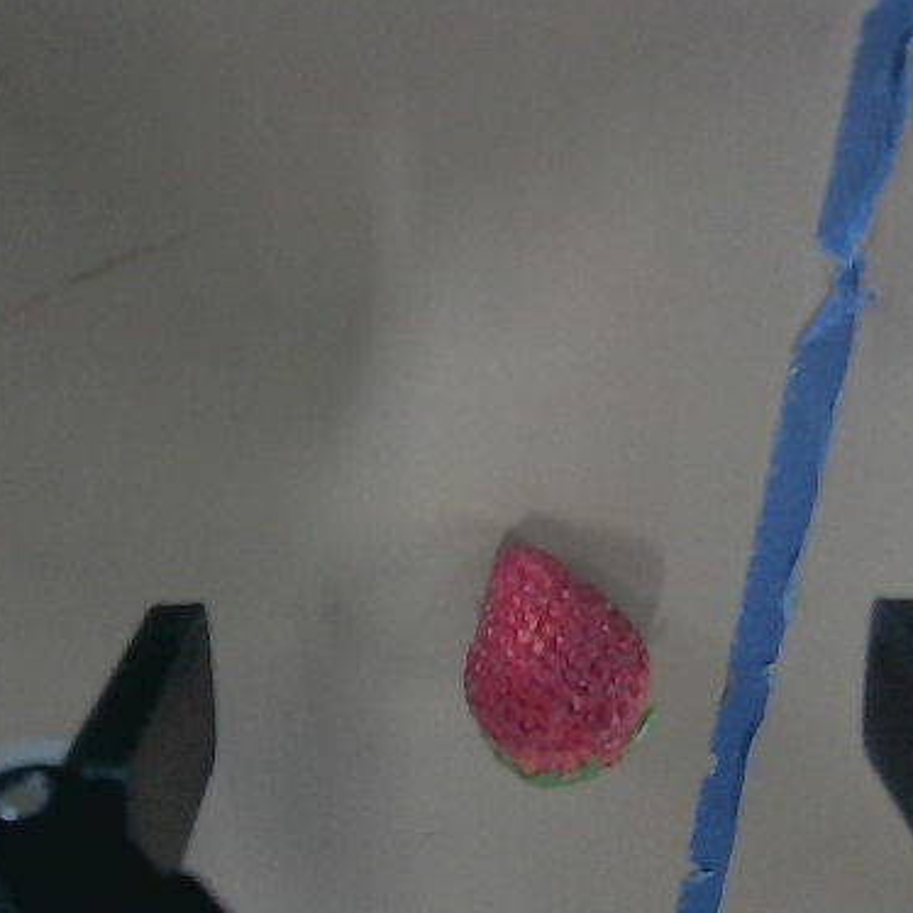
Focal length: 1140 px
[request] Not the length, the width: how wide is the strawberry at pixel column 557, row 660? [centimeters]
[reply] 3.1 centimeters.
